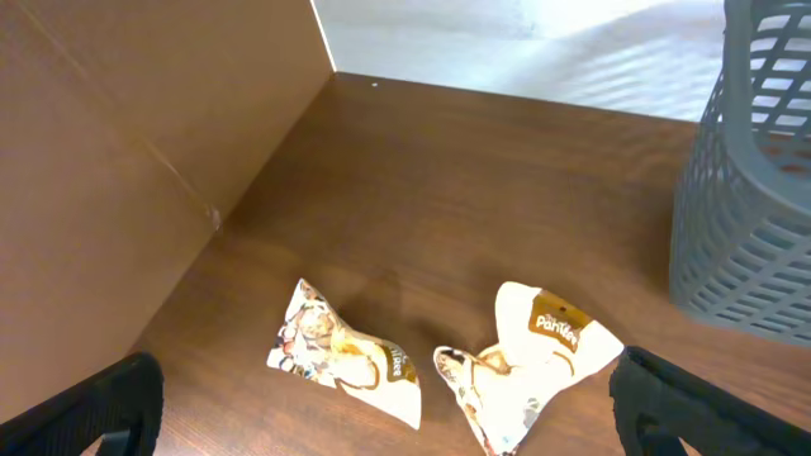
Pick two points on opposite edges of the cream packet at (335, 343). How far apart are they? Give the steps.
Real size ≈ 18.0 cm
Opposite edges: (285, 322), (418, 379)
Size in the image = √((418 - 285)² + (379 - 322)²) = 145 px
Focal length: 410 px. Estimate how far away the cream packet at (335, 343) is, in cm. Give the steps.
Distance = focal length × real size / size in the image = 410 × 18.0 / 145 = 50.9 cm
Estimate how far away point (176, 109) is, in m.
0.573
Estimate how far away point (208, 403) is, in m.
0.533
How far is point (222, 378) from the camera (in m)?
0.548
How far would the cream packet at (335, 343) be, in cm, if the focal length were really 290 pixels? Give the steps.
Distance = focal length × real size / size in the image = 290 × 18.0 / 145 = 36.0 cm
